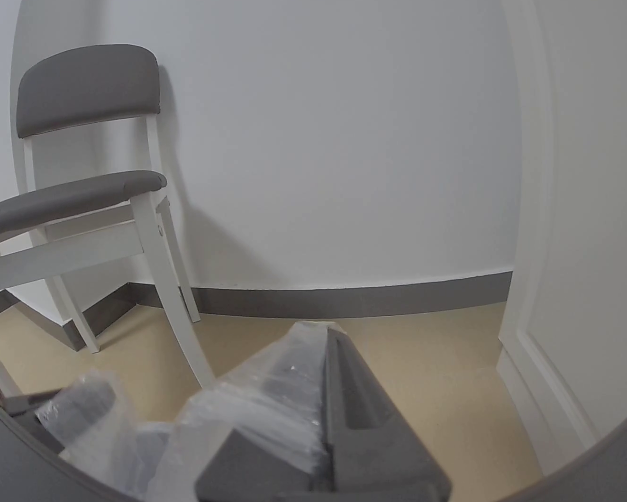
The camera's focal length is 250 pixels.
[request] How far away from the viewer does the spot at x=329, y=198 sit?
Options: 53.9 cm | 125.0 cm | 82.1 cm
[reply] 53.9 cm
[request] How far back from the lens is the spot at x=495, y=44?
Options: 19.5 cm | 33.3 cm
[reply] 33.3 cm
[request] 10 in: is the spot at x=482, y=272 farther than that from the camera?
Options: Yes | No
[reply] Yes
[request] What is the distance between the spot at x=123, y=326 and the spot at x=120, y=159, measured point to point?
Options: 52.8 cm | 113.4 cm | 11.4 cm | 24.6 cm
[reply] 52.8 cm
